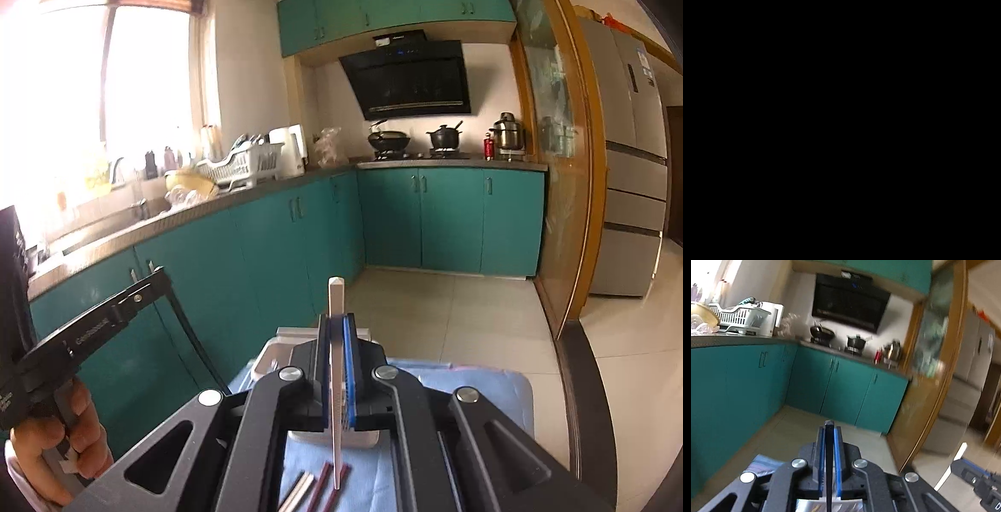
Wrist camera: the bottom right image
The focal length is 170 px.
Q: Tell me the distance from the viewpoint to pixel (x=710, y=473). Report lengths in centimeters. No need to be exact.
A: 57 centimetres
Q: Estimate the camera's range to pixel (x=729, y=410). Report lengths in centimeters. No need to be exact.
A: 72 centimetres
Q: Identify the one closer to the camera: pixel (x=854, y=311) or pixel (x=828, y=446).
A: Pixel (x=828, y=446)
